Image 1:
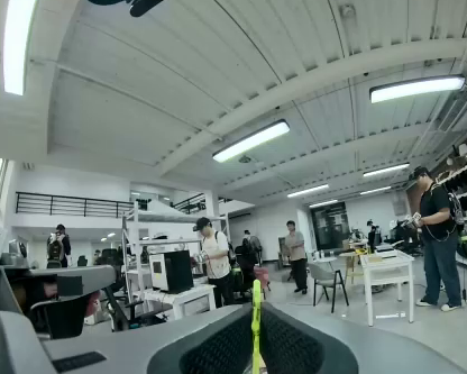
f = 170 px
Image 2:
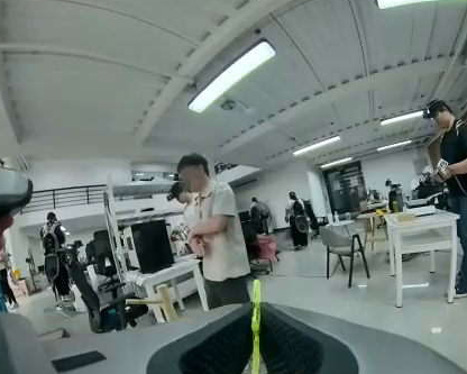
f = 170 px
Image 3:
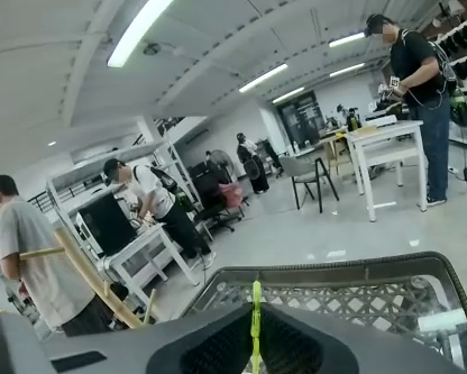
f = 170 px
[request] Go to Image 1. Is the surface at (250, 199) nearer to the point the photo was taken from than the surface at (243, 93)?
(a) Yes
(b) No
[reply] (b) No
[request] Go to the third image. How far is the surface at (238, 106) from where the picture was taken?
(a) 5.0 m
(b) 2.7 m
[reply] (a) 5.0 m
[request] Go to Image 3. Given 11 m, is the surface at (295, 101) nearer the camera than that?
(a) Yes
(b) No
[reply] (a) Yes
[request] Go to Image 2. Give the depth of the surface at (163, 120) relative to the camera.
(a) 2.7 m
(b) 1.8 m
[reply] (a) 2.7 m
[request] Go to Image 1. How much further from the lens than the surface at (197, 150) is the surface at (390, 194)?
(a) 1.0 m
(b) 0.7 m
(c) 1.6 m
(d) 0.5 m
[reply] (c) 1.6 m
